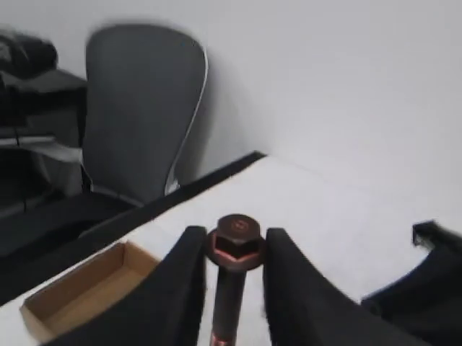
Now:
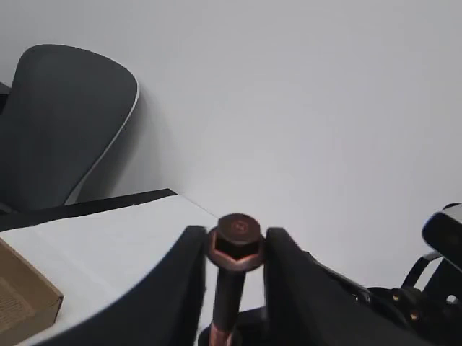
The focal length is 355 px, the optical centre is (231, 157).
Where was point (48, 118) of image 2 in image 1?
[129, 104]
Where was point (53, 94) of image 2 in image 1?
[126, 79]
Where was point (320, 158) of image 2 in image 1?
[426, 95]
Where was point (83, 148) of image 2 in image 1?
[168, 127]
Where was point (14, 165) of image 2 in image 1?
[111, 152]
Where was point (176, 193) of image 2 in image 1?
[265, 154]
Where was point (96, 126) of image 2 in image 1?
[175, 104]
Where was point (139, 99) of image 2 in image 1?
[209, 68]
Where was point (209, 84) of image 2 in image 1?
[280, 36]
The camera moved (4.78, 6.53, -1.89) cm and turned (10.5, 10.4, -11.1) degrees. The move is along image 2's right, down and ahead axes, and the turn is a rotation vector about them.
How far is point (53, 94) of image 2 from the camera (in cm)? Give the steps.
In image 1: (126, 79)
Lens distortion: small
Without the rotation = (126, 79) rotated by (-10.5, -10.4, 11.1) degrees = (68, 116)
Parallax in y = 116 − 94 = 22 px
Pixels from centre = 116 − 157 = -41 px
Depth = (focal length × move down − pixels from centre × move ahead) ÷ parallax = (355 × 6.53 − (-41) × (-1.89)) ÷ 22 = (2318.15 − 77.49) ÷ 22 = 2240.66 ÷ 22 = 101.8 cm
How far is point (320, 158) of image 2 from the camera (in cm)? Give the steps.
In image 1: (426, 95)
Lens distortion: small
Without the rotation = (426, 95) rotated by (-10.5, -10.4, 11.1) degrees = (350, 192)
Parallax in y = 192 − 158 = 34 px
Pixels from centre = 192 − 157 = 35 px
Depth = (focal length × move down − pixels from centre × move ahead) ÷ parallax = (355 × 6.53 − 35 × (-1.89)) ÷ 34 = (2318.15 − (-66.15)) ÷ 34 = 2384.3 ÷ 34 = 70.1 cm
